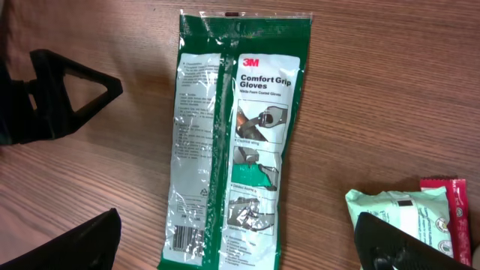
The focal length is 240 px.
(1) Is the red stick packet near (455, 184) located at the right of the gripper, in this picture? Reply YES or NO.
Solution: YES.
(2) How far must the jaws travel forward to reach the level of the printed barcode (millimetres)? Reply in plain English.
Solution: Still 131 millimetres.
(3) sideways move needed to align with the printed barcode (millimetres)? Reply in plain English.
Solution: Looks like 57 millimetres left.
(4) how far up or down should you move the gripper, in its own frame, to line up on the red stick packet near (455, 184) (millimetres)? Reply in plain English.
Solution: For the arm to point straight at the red stick packet near (455, 184), its up/down shift in the gripper's frame is 55 millimetres down.
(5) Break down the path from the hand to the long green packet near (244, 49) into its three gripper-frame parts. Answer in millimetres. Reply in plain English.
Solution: Move the gripper 5 millimetres right, 48 millimetres up and 189 millimetres forward.
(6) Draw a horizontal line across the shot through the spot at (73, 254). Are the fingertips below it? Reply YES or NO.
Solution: NO.
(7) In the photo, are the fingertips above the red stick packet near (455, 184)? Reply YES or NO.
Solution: NO.
